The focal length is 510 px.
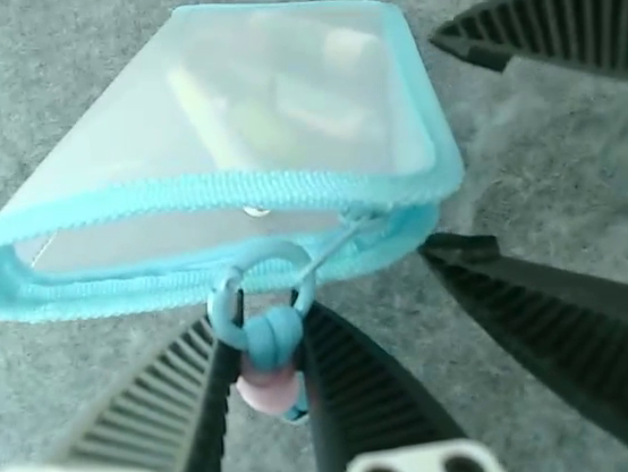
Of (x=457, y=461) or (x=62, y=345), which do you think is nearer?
(x=457, y=461)

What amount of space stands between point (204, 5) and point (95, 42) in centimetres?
6.8

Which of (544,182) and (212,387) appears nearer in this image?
(212,387)

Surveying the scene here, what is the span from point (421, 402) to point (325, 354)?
0.079ft

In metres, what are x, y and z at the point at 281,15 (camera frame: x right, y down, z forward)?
(-0.016, -0.110, 0.257)

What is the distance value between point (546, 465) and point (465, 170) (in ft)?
0.415

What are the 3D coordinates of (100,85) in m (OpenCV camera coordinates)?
(-0.119, -0.084, 0.287)

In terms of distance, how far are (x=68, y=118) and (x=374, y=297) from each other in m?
0.197

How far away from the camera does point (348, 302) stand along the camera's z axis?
23.1 cm

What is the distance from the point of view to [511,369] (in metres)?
0.212

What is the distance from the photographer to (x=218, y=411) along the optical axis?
0.098 meters

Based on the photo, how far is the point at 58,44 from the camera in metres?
0.299

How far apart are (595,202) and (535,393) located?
3.33 inches

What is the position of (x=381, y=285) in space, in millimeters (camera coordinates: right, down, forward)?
(30, 22, 230)

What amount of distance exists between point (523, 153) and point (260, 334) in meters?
0.169

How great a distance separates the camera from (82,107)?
286 millimetres

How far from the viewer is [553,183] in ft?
0.743

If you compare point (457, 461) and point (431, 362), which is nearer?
point (457, 461)

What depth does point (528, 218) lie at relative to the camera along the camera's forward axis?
8.85 inches

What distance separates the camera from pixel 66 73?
29.3cm

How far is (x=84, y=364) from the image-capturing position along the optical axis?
0.815ft
